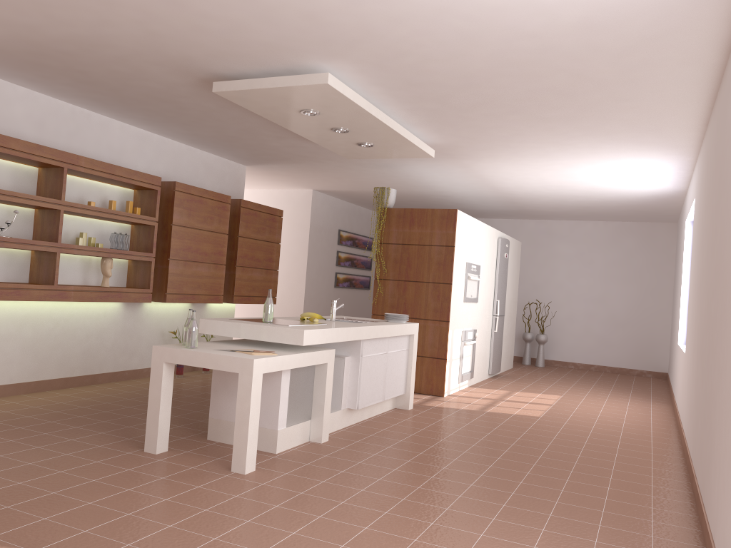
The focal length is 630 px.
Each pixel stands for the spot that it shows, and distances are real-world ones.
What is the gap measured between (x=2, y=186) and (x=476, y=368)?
5.48 meters

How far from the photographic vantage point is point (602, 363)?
34.3 feet

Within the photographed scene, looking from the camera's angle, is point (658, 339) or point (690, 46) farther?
point (658, 339)

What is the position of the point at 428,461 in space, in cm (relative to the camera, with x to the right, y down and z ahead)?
(41, 121, 410)

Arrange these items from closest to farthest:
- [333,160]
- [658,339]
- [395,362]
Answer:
[395,362] < [333,160] < [658,339]

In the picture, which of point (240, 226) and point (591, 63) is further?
point (240, 226)

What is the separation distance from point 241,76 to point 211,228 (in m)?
2.64

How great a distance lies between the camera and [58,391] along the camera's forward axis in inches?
216

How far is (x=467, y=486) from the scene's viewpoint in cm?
362

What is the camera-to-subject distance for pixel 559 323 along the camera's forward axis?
10780 millimetres

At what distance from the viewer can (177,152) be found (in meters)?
6.76

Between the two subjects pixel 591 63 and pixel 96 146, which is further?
pixel 96 146

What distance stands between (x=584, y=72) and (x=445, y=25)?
1.06 m

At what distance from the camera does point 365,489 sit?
11.3 ft

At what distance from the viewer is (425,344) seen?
6.80m

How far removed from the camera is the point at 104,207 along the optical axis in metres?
5.82

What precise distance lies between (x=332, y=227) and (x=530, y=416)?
5.08m

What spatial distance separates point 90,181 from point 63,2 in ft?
8.19

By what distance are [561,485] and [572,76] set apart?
2.50 m

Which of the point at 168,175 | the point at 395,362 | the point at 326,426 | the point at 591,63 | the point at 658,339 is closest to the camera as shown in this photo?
the point at 591,63

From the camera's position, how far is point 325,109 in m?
4.59

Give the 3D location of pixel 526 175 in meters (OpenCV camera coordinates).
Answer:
(1.83, -1.12, 7.20)

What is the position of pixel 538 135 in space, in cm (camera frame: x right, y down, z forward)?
(148, -118, 542)
